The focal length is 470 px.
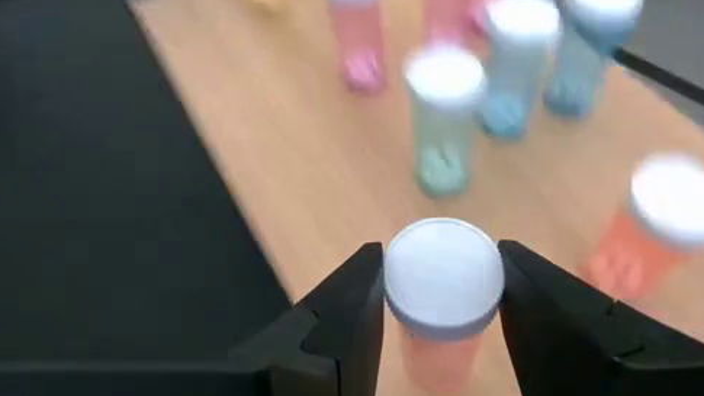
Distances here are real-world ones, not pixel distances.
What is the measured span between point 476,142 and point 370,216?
0.063m

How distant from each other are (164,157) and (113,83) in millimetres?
126

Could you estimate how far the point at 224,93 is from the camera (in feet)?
0.838

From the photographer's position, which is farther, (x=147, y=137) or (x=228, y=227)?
(x=147, y=137)

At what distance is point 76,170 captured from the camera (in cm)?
43.4

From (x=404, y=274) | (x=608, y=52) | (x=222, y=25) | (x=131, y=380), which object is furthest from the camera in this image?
(x=222, y=25)

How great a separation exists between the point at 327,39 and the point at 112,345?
0.258 m

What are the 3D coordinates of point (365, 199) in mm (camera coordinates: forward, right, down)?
(209, 6, 0)

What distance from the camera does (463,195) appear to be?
0.203 metres

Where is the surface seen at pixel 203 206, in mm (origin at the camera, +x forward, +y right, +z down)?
(396, -120, 7)

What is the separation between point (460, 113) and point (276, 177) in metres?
0.100

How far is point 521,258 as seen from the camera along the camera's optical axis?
0.091 m

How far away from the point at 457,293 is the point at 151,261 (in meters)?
0.334

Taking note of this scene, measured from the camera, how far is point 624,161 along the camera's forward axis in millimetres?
200

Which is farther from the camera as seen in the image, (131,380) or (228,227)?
(228,227)

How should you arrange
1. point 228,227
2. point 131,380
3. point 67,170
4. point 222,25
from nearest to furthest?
point 131,380, point 222,25, point 228,227, point 67,170

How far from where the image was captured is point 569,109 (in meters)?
0.210

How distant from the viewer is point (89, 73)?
0.503 meters

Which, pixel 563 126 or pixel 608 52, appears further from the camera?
pixel 563 126

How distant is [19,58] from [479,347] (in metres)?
0.579

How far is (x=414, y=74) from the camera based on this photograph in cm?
16.2

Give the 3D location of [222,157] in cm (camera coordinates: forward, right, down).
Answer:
(23.3, -6.2, -2.0)

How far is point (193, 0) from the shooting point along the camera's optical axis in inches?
11.87
